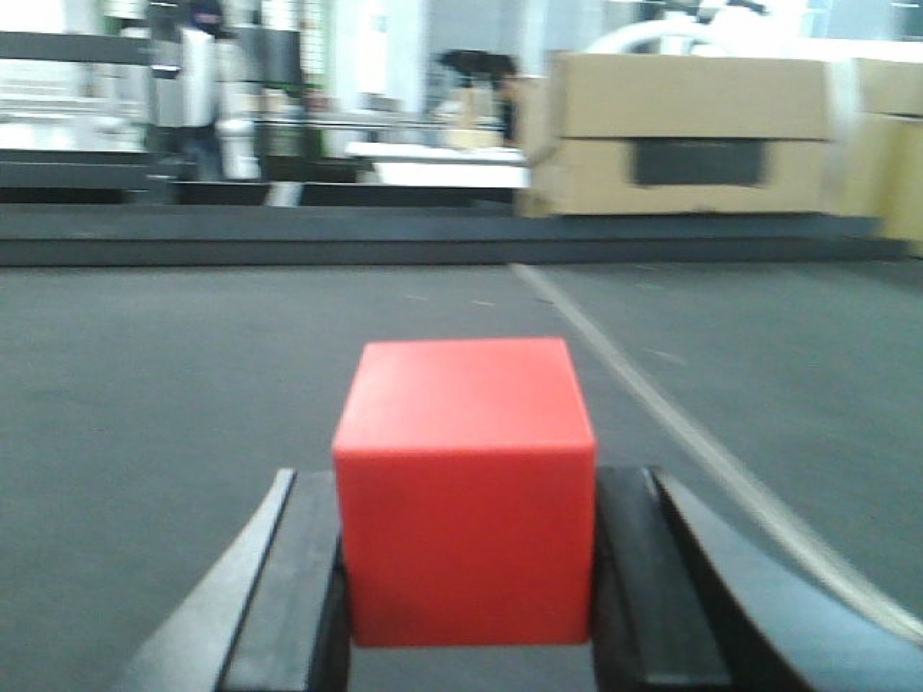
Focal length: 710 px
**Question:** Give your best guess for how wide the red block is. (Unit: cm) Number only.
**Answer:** 3.5

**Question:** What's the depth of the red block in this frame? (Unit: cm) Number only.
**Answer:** 9.5

